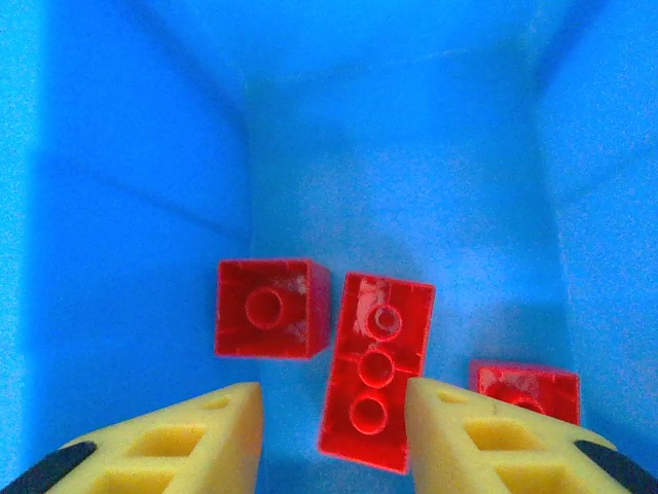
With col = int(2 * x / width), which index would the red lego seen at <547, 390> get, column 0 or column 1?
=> column 1
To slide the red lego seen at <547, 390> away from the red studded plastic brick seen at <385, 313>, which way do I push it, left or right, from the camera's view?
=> right
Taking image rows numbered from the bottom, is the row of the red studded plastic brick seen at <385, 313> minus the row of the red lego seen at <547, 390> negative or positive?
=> positive
